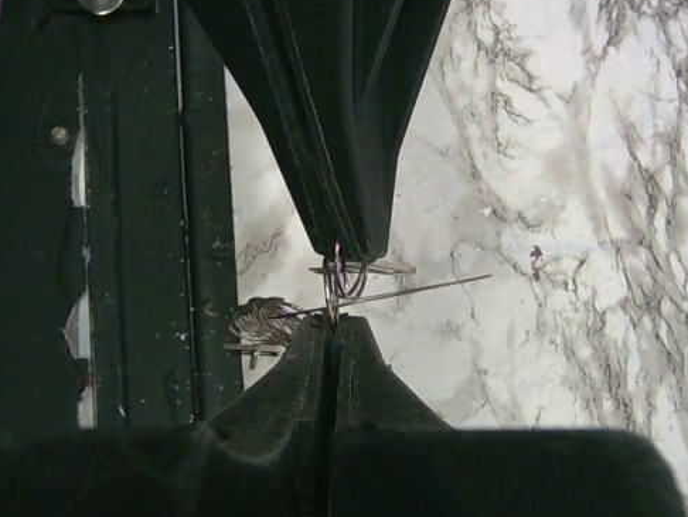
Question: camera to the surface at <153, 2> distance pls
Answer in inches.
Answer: 15.2

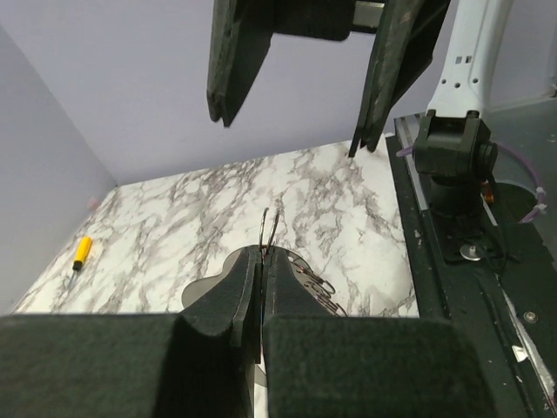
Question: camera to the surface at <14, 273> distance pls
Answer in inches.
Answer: 25.8

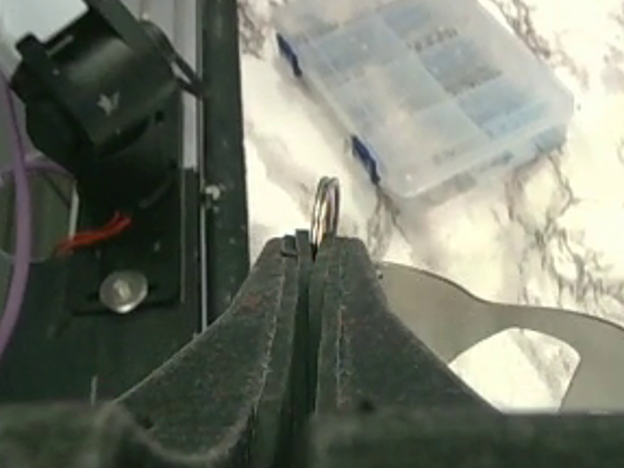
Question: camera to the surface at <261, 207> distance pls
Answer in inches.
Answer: 22.7

